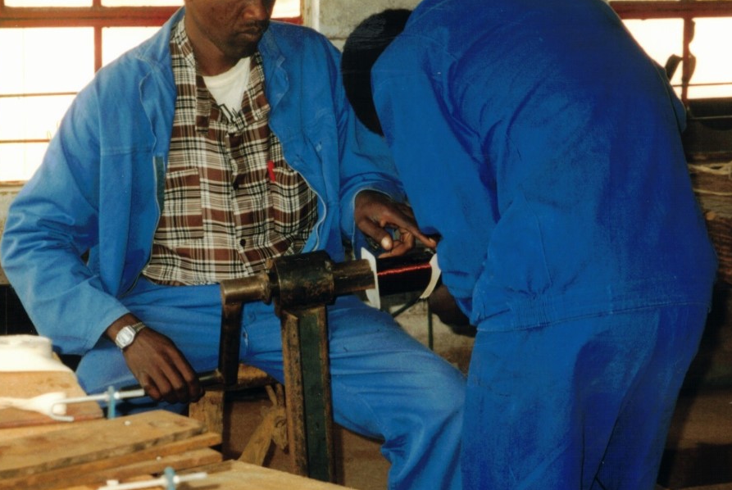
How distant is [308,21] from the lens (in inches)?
178

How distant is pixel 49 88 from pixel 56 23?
0.88 ft

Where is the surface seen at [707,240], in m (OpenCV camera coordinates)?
(0.69, -0.01, 2.21)

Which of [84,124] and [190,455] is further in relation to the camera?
[84,124]

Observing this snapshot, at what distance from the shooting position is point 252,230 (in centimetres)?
293

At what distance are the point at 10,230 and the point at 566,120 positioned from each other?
58.2 inches

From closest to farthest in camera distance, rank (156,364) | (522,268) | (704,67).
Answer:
(522,268) < (156,364) < (704,67)

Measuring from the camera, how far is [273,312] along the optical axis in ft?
9.50

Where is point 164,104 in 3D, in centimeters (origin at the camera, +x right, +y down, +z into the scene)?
(-53, -37, 286)

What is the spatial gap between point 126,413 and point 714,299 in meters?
3.39

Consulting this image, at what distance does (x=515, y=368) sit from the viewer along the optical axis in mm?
2122

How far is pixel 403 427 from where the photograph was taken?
2.64 metres

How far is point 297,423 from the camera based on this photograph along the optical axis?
2.51m

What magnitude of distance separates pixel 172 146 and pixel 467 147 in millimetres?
1012

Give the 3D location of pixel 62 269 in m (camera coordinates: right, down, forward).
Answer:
(-0.76, 0.06, 2.71)

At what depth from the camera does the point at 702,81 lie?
541 centimetres

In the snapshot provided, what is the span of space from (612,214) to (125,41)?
292 cm

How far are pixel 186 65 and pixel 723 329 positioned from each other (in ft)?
11.7

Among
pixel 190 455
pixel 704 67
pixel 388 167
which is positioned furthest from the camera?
pixel 704 67

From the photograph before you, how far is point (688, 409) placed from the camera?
14.8 feet

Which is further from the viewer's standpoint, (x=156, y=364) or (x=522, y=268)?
(x=156, y=364)

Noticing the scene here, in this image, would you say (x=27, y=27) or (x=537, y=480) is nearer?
(x=537, y=480)

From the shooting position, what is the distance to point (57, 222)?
2.78 metres
